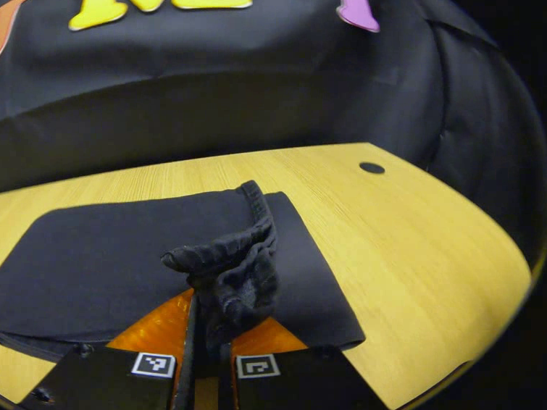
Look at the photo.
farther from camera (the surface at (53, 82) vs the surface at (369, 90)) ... surface at (369, 90)
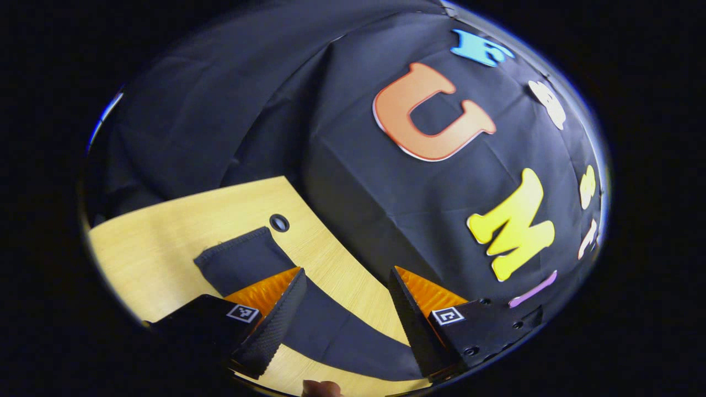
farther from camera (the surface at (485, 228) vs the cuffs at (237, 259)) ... surface at (485, 228)
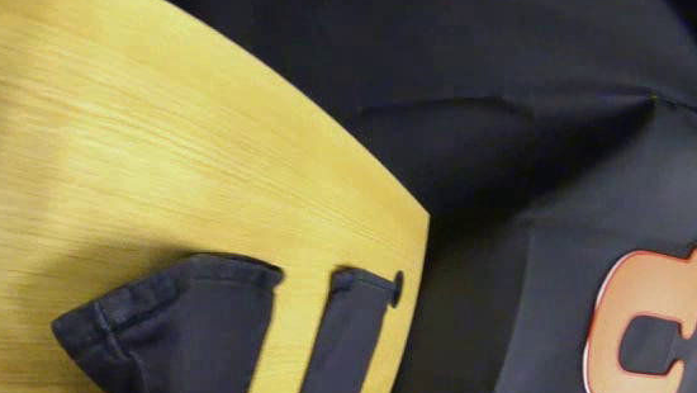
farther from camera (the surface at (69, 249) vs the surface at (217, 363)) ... surface at (217, 363)
